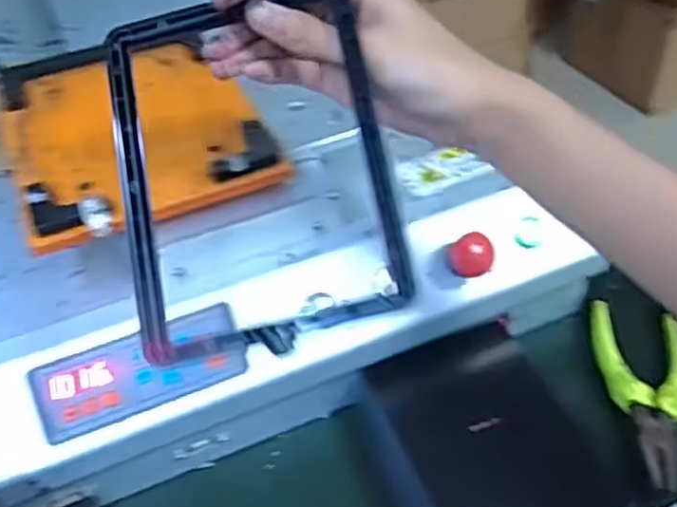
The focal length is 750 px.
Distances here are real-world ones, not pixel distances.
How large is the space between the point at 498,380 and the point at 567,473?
0.07 meters

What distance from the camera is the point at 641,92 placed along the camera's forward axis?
84.73 inches

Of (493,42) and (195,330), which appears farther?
(493,42)

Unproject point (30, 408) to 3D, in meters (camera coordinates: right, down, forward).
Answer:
(-0.168, 0.085, 0.414)

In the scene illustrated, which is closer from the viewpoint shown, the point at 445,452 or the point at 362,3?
the point at 362,3

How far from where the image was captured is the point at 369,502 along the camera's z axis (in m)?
0.46

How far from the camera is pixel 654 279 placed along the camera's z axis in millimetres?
345

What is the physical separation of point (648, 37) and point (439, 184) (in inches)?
70.60

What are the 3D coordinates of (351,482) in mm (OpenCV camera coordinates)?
(8, 144, 476)

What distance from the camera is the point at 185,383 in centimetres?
43.5

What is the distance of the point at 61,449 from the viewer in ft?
1.35

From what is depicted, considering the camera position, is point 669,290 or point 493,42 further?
point 493,42

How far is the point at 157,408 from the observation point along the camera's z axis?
0.43 m

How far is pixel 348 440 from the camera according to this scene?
0.50 m

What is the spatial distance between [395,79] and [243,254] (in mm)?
157

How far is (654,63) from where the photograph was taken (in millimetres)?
2066

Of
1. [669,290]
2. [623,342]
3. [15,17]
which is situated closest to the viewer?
[669,290]

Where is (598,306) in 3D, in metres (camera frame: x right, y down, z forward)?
(0.188, 0.038, 0.547)

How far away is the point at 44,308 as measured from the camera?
44.4 cm

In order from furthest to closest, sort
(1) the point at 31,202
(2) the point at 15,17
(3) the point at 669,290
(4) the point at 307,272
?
(2) the point at 15,17 > (4) the point at 307,272 > (1) the point at 31,202 > (3) the point at 669,290

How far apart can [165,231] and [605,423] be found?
0.30 meters

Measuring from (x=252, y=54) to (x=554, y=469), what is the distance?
0.29 m

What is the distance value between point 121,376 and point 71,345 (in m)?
0.03
